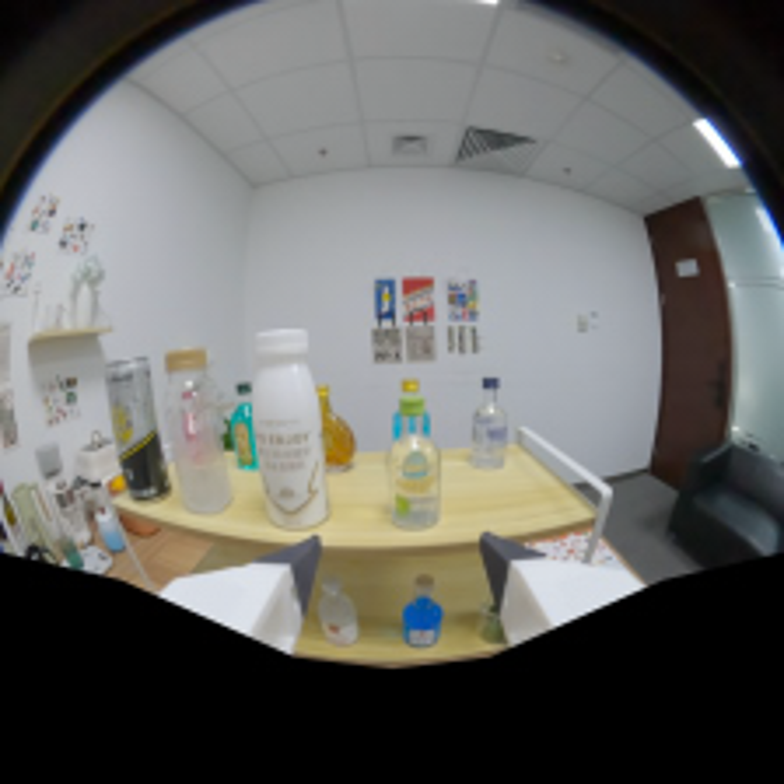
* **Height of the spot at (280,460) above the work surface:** 60 mm
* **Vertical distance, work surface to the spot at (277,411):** 95 mm
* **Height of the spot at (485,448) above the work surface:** 24 mm
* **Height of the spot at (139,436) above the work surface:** 72 mm
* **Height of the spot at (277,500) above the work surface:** 28 mm
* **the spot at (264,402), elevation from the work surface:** 102 mm
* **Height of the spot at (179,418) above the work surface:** 91 mm
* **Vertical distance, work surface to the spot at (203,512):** 0 mm
